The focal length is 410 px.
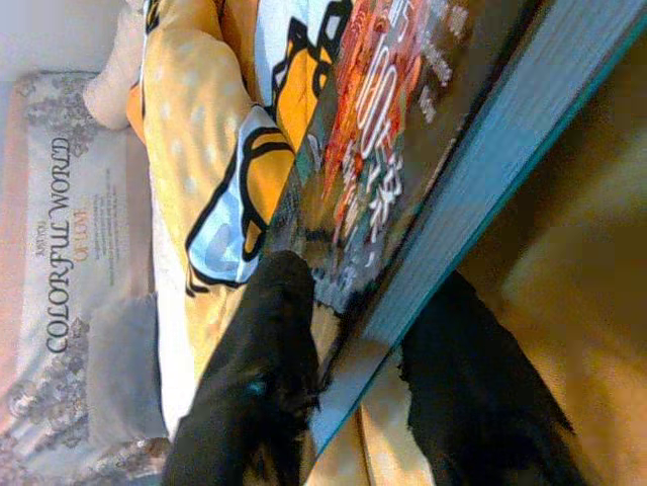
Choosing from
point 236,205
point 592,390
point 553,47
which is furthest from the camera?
point 236,205

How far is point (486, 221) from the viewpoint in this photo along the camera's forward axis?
0.213 ft

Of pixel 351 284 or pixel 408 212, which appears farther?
pixel 351 284

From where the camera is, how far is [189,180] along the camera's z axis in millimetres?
242

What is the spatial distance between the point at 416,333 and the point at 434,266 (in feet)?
0.04

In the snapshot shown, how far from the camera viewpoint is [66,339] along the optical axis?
4.113 feet

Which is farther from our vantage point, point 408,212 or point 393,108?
point 393,108

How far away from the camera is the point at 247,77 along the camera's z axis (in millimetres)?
279

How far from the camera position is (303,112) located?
0.22 metres

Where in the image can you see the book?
[425, 152]

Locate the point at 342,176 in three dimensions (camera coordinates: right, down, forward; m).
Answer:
(0.006, -0.020, 0.127)

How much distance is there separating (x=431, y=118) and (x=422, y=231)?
0.02 metres

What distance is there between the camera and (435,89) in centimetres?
7.3

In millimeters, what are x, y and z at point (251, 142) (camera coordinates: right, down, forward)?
(-41, -56, 236)

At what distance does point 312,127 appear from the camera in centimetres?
17.8

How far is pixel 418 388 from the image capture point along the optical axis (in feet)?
0.23

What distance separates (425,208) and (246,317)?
0.118 ft

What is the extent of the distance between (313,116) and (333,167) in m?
0.05
